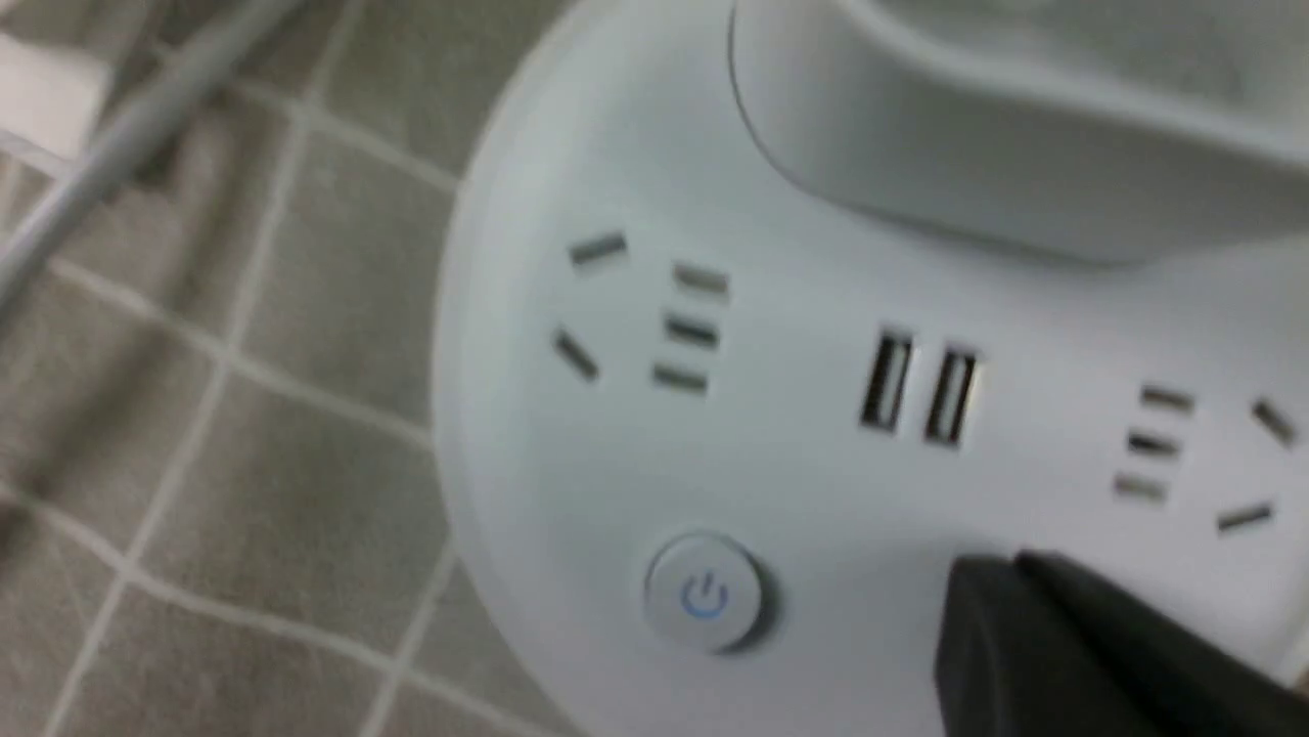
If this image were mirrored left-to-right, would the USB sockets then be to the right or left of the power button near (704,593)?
Left
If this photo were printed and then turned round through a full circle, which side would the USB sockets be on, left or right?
Right
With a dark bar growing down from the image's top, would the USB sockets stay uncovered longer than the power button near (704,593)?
No
